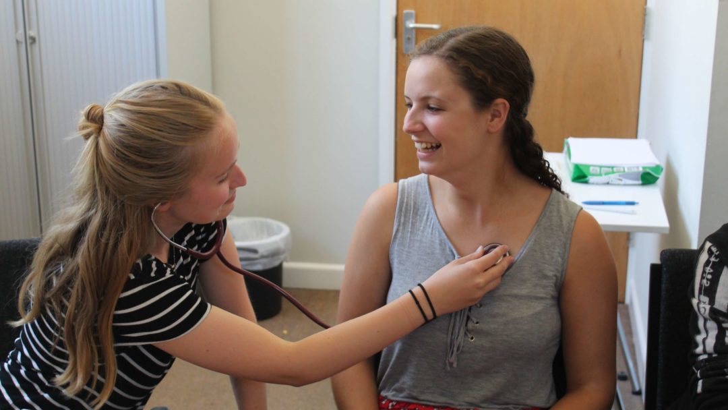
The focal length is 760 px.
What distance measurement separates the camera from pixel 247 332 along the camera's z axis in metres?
1.08

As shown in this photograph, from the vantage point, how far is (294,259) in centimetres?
341

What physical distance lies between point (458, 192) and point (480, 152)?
3.5 inches

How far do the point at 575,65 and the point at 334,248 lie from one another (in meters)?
1.27

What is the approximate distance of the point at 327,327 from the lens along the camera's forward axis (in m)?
1.27

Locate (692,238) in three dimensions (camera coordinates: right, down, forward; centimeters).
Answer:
(75, 8, 174)

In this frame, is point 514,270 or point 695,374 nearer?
point 695,374

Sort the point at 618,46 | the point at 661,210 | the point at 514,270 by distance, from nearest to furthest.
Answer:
the point at 514,270 → the point at 661,210 → the point at 618,46

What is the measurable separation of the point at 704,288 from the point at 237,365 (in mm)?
656

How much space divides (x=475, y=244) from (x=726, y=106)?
0.72 meters

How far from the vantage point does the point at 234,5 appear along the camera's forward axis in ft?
10.3

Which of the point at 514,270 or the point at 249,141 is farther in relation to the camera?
the point at 249,141

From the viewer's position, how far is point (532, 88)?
1.31m

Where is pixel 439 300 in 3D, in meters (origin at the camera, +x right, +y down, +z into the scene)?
(0.11, 0.15, 1.16)

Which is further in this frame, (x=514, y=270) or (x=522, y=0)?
(x=522, y=0)

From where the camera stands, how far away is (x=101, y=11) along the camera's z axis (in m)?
2.73

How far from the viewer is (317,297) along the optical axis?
3.27 metres

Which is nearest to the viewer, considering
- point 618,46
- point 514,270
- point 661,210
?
point 514,270

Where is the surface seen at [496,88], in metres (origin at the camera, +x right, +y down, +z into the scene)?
(0.21, -0.19, 1.23)

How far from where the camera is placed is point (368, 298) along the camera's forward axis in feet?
4.42

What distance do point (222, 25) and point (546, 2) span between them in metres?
1.32

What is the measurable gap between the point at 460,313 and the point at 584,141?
129 cm

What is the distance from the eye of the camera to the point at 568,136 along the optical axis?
121 inches
